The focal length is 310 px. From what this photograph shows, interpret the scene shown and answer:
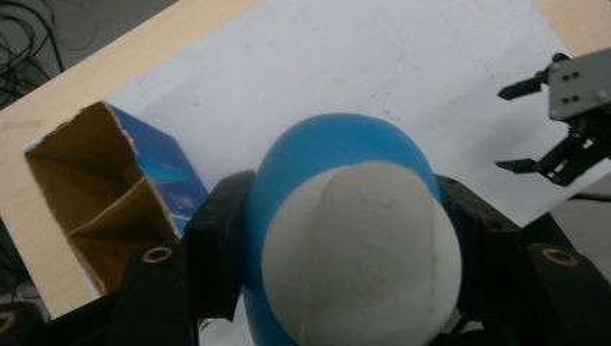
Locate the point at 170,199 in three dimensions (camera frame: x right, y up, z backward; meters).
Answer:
(-0.140, -0.027, -0.324)

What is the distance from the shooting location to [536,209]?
1.457ft

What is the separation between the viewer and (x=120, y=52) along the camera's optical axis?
505 millimetres

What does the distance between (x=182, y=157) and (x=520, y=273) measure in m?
0.446

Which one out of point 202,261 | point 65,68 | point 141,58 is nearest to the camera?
point 202,261

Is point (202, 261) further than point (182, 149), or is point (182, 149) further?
point (182, 149)

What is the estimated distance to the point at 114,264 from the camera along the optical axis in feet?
1.105

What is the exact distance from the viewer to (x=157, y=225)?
459mm

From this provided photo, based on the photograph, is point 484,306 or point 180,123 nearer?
point 484,306

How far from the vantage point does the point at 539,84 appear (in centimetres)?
35.0

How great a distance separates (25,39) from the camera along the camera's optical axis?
46.97 inches

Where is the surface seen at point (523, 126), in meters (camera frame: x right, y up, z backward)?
(0.319, 0.069, -0.454)

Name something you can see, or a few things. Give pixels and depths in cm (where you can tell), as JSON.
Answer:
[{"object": "open blue cardboard box", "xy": [92, 209]}, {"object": "white cap", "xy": [360, 253], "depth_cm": 5.8}, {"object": "bottle", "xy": [346, 157]}]

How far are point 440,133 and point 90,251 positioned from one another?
18.23 inches

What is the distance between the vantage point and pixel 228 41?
0.487 meters

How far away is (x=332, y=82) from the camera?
47.3 centimetres

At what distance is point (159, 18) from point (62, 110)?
216 millimetres

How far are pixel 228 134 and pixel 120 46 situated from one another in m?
0.240
